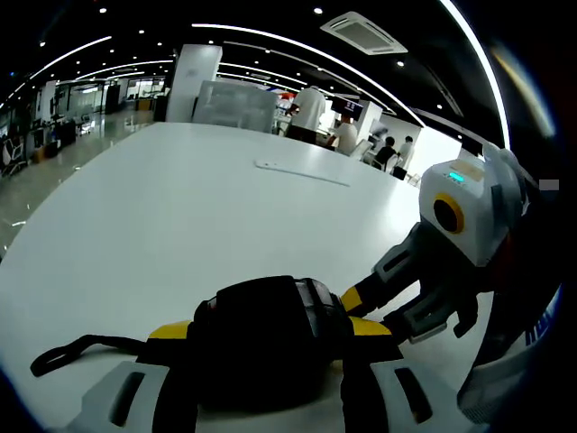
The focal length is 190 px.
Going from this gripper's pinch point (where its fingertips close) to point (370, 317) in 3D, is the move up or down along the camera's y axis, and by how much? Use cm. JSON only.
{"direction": "down", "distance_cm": 4.0}

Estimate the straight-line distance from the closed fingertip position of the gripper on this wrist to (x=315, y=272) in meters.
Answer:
0.11

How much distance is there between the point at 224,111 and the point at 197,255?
1012 mm

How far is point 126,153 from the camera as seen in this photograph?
0.33 m

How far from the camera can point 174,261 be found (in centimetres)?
16.9

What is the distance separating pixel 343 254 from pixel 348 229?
3.06 inches

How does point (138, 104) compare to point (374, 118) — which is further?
point (374, 118)

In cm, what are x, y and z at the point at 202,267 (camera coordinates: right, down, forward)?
(-7.5, 3.8, 17.5)

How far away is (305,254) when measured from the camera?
0.24m

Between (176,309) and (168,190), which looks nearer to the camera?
(176,309)

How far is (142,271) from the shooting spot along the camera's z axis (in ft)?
0.48

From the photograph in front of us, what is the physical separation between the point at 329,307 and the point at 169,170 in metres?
0.36

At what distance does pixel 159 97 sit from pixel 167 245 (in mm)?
5167

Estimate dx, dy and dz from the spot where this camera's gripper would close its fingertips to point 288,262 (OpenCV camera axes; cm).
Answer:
(0.7, -1.9, 10.0)

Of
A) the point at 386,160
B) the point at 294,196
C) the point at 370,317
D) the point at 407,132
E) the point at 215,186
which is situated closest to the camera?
the point at 370,317

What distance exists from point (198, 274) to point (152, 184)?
0.20 m

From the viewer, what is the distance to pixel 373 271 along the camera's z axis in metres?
0.15

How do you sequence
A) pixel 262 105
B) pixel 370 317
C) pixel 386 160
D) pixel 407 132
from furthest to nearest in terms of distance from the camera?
pixel 407 132 > pixel 386 160 > pixel 262 105 > pixel 370 317

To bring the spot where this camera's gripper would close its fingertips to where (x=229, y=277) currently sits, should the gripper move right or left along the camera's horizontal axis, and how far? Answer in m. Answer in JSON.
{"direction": "left", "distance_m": 0.051}

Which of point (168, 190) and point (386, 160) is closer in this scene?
point (168, 190)

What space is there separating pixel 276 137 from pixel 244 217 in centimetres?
76.3

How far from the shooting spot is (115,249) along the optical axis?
0.490 feet

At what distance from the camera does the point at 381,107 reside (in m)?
4.69

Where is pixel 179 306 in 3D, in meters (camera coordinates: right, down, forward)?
(-0.082, 0.065, 0.136)

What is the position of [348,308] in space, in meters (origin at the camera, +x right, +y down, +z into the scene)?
(0.059, 0.068, 0.144)

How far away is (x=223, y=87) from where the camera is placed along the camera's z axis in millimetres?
842

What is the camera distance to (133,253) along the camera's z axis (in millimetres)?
156
